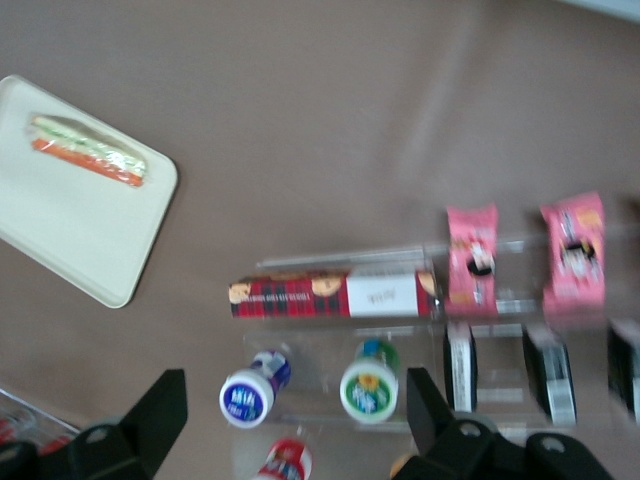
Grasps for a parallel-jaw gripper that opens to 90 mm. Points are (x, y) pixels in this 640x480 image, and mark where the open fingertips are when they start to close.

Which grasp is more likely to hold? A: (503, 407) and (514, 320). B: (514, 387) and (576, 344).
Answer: B

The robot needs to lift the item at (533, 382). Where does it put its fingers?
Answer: [[517, 372], [575, 370]]

